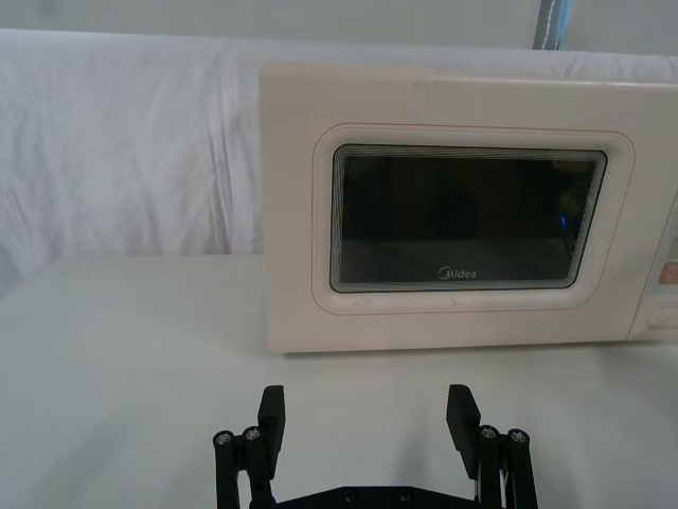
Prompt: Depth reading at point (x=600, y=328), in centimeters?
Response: The depth is 40.1 centimetres.

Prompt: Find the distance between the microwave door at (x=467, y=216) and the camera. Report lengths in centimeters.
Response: Approximately 34.8 centimetres.

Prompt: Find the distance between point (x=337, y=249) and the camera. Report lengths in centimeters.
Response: Point (x=337, y=249) sits about 34.4 centimetres away.

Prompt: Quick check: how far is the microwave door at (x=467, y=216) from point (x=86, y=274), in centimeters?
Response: ~48.7 centimetres

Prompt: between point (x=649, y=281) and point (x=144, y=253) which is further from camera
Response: Point (x=144, y=253), it's more distant.

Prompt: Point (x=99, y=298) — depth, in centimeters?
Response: Estimated at 49.1 centimetres.

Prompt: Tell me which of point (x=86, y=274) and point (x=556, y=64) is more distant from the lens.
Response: It's point (x=556, y=64).

